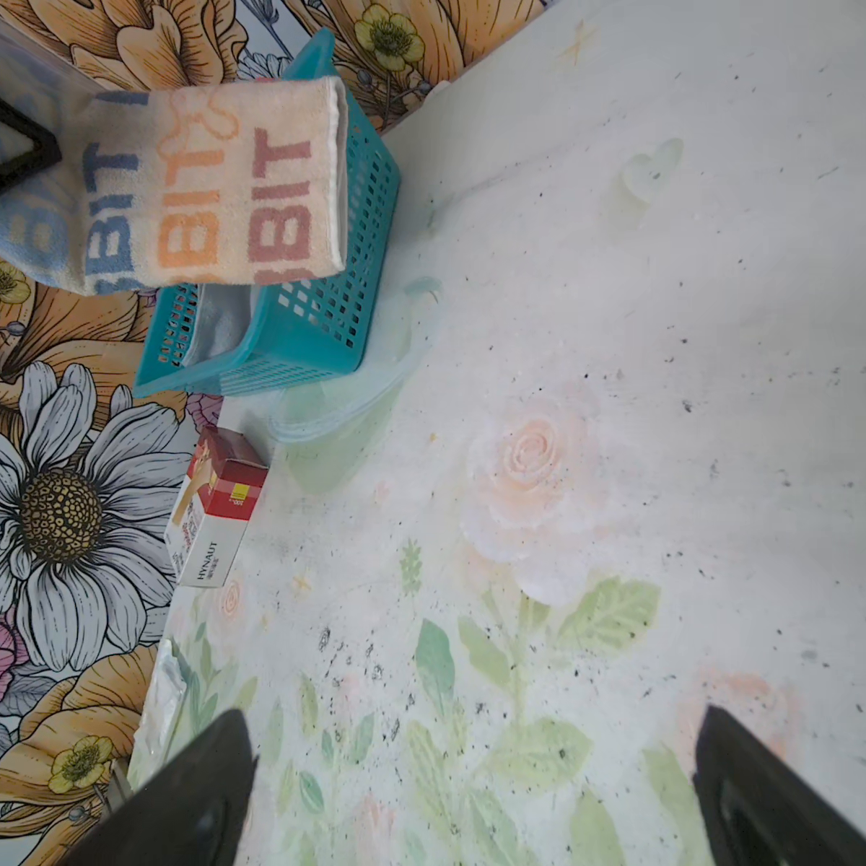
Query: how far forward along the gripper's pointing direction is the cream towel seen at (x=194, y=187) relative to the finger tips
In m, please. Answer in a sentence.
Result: Only counting the approach direction, the cream towel seen at (x=194, y=187) is forward of the fingertip plane by 0.292 metres.
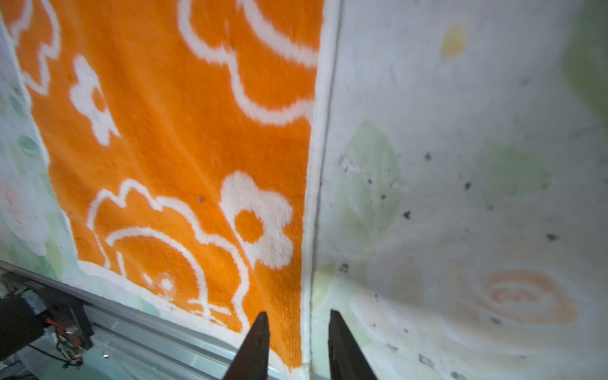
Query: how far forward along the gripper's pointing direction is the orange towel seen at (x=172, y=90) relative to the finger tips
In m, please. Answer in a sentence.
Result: Only counting the approach direction, the orange towel seen at (x=172, y=90) is forward of the fingertip plane by 0.068 metres.
